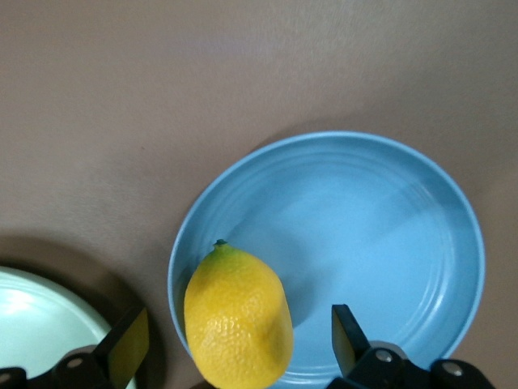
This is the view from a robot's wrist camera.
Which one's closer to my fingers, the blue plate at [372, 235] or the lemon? lemon
